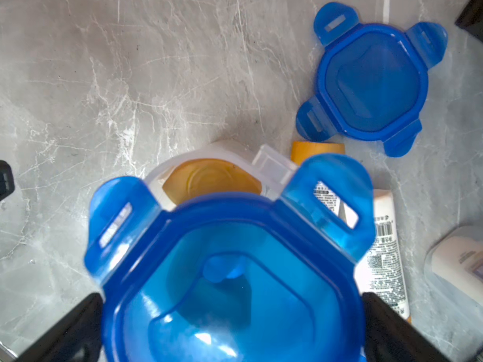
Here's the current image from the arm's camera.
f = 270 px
Q1. With 10 in more along my pointing direction, would I still be short of the blue lid at pixel (372,81)? Yes or no?
A1. No

Q2. is it lined up with the blue lid at pixel (372,81) within 2 in or not
Yes or no?
A2. No

